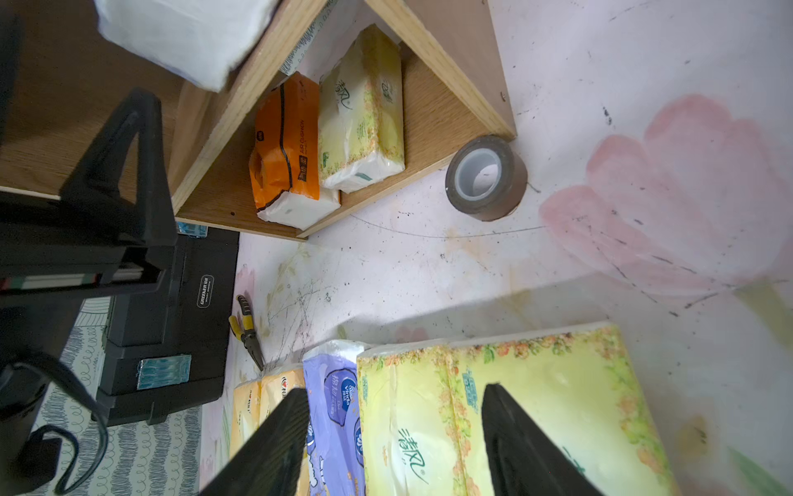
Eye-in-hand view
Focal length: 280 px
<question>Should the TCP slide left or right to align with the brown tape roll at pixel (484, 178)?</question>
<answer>Right</answer>
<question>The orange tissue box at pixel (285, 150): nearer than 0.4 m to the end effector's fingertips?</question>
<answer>Yes</answer>
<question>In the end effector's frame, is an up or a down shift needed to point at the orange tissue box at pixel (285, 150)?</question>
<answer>Up</answer>
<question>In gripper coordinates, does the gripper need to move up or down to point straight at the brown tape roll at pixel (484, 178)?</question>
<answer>Up</answer>
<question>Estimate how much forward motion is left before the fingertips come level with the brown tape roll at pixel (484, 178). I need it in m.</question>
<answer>0.160 m</answer>
